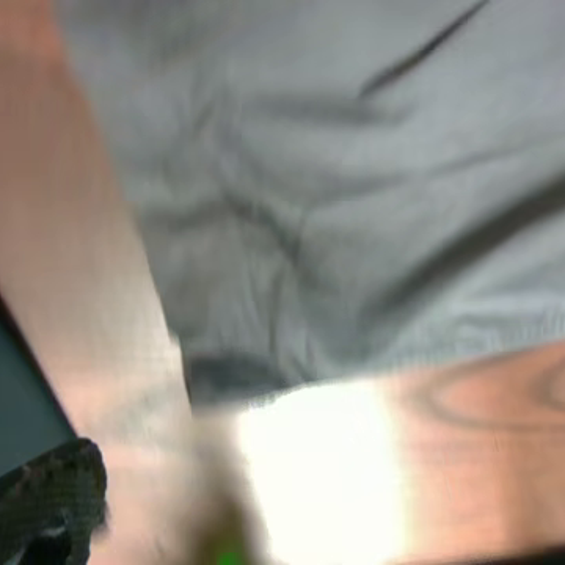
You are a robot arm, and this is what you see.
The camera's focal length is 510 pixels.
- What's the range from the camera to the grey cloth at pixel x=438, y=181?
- 32.1 centimetres
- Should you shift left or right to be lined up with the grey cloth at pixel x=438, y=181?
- right
